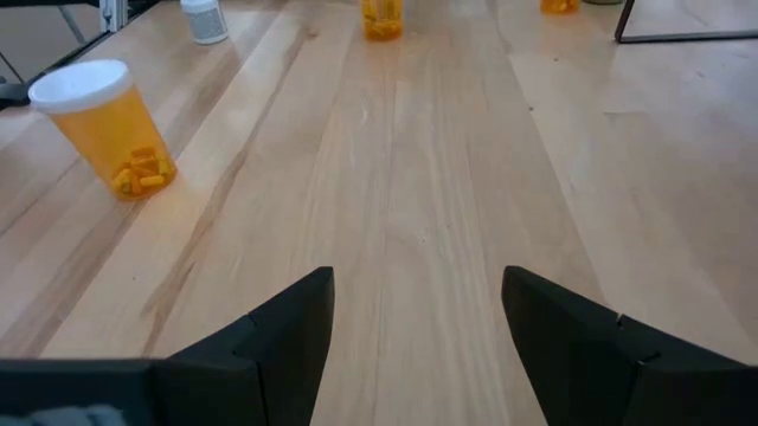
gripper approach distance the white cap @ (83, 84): 9.8 cm
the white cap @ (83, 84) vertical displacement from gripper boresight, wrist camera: Up by 5.0 cm
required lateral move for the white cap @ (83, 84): Left
